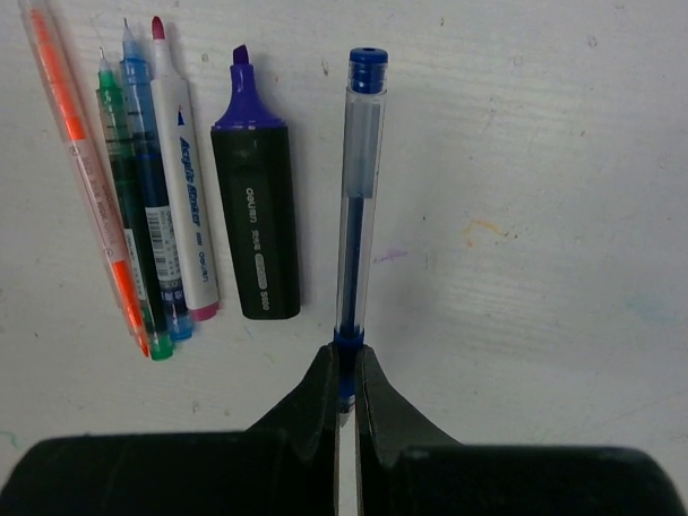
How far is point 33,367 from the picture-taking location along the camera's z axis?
0.684 ft

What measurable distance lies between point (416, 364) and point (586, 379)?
0.07 metres

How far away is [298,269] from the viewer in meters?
0.17

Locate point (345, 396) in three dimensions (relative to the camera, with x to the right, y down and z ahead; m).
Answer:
(0.001, 0.044, 0.139)

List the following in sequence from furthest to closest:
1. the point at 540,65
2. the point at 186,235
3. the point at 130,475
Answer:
1. the point at 186,235
2. the point at 540,65
3. the point at 130,475

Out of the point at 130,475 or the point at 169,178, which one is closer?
the point at 130,475

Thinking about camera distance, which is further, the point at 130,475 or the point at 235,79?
the point at 235,79

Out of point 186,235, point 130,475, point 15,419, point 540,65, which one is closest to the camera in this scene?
point 130,475

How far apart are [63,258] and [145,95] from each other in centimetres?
8.1

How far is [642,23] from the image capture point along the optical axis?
142 millimetres

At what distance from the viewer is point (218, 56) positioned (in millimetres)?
159

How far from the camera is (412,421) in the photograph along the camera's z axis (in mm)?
83

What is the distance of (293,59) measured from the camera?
0.16 meters

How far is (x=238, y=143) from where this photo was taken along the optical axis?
0.15m

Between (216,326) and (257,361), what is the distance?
0.02 meters

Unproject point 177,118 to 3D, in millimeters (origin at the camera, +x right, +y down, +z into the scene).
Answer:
(-59, -49, 159)

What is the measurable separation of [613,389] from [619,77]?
12.2 centimetres

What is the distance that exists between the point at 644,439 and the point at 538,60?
0.535 ft

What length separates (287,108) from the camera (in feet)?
0.53

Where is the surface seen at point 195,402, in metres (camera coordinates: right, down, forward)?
(-0.069, 0.067, 0.205)

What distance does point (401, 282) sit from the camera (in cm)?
17.7

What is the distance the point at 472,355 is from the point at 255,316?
9.0 centimetres

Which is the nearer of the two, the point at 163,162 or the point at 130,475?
the point at 130,475
